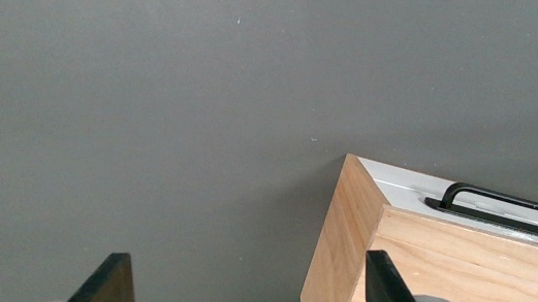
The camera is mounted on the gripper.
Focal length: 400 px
Operator: Which way must you shift to be aligned with the handle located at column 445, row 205: left or right?
Robot: right
Operator: If we only count the gripper's forward direction, how far is the handle from the fingertips (centimetres)?
Robot: 28.6 cm
